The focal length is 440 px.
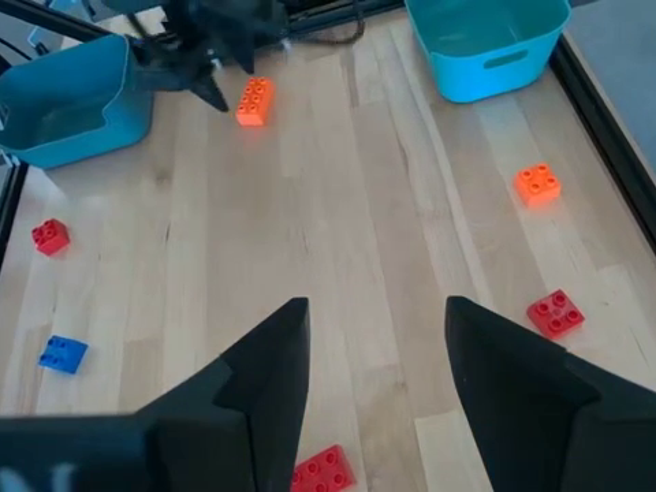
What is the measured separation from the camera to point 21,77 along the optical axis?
643mm

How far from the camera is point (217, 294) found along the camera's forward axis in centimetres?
48.2

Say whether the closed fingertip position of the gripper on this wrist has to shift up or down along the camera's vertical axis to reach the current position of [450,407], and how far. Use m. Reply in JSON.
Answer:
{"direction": "down", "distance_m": 0.120}

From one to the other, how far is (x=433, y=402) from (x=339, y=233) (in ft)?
0.64

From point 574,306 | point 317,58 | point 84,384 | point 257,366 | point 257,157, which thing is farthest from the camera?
point 317,58

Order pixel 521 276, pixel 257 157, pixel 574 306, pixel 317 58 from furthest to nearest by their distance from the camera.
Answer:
pixel 317 58 > pixel 257 157 > pixel 521 276 > pixel 574 306

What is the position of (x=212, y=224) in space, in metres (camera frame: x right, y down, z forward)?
(-0.135, -0.025, 0.527)

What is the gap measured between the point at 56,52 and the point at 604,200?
2.352 feet

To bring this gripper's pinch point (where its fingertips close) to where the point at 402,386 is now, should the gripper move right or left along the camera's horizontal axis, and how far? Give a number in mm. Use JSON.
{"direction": "right", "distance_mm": 53}

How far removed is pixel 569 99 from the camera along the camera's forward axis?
490 mm

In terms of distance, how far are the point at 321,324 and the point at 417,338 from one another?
0.09 m

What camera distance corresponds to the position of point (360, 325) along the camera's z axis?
16.89 inches

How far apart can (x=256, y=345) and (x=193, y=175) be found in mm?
527

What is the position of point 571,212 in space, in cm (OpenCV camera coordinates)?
(24.0, -3.3, 42.9)

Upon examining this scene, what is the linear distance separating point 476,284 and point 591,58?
1.55 metres

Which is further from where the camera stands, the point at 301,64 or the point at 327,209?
the point at 301,64

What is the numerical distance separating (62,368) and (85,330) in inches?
1.88

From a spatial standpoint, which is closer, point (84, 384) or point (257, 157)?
point (84, 384)

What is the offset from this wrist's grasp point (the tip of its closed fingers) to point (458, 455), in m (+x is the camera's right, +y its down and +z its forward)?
(0.093, 0.153, 0.250)

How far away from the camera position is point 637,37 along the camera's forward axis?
1.55m

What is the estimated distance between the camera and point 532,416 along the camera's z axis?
7.1cm

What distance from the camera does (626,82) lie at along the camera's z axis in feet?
4.83

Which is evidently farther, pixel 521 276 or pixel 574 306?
pixel 521 276

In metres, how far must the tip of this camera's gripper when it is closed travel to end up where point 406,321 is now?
0.32

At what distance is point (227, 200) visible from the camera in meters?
0.54

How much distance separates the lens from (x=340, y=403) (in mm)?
400

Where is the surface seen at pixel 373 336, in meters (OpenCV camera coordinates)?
(0.043, 0.086, 0.421)
